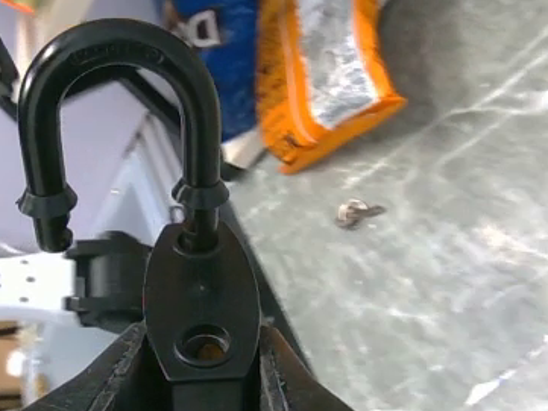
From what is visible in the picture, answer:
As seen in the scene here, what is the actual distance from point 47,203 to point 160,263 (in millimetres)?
33

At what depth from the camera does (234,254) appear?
140 millimetres

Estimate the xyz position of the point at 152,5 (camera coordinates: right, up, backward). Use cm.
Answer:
(-13.2, 21.5, -65.6)

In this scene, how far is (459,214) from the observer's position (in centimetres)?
41.4

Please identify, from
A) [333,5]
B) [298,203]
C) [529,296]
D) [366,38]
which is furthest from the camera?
[298,203]

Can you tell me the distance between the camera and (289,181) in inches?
21.99

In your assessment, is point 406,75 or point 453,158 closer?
point 453,158

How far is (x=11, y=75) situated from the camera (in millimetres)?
150

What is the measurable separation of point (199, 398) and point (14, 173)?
2.472 ft

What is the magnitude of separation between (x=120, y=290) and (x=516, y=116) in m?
0.338

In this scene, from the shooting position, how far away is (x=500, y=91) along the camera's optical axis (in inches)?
16.15

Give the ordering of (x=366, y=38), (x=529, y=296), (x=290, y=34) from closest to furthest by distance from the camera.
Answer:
(x=529, y=296)
(x=366, y=38)
(x=290, y=34)

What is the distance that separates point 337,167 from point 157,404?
15.68 inches

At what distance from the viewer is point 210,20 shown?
57.1 centimetres

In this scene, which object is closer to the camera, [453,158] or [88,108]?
[453,158]

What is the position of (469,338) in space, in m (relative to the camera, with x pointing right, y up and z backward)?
(0.126, -0.086, -0.388)

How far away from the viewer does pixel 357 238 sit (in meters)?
0.480

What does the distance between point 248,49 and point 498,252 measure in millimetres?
293

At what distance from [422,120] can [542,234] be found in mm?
127

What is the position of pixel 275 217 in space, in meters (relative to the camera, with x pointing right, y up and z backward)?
(0.001, -0.012, -0.565)

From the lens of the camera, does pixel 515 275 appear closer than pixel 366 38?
Yes

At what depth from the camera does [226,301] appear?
0.134 m

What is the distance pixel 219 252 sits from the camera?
0.141 meters
